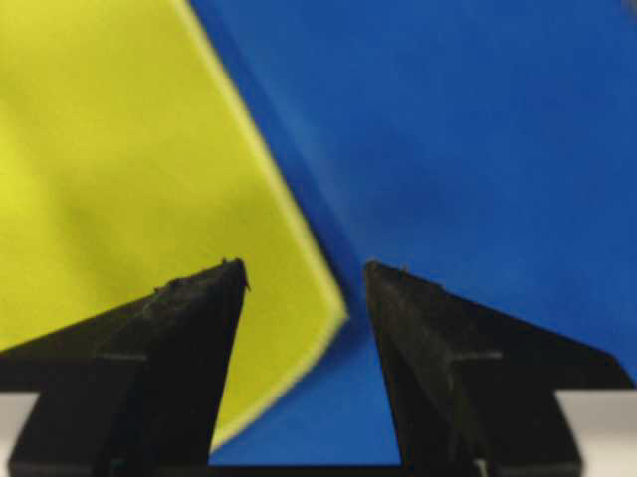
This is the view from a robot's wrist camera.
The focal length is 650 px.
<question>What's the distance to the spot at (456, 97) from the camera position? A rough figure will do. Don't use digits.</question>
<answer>Twenty-seven centimetres.</answer>
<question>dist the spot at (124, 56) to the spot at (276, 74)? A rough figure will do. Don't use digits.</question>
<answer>Six centimetres.</answer>
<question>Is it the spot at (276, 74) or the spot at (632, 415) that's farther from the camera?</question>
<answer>The spot at (276, 74).</answer>
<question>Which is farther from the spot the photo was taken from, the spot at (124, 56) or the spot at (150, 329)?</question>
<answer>The spot at (124, 56).</answer>
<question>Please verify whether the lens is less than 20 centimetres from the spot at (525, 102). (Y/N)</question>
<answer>N.</answer>
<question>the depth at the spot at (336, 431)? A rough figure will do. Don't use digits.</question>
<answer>Twenty-three centimetres.</answer>
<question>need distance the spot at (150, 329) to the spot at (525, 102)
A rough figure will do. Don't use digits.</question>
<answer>Twenty-two centimetres.</answer>
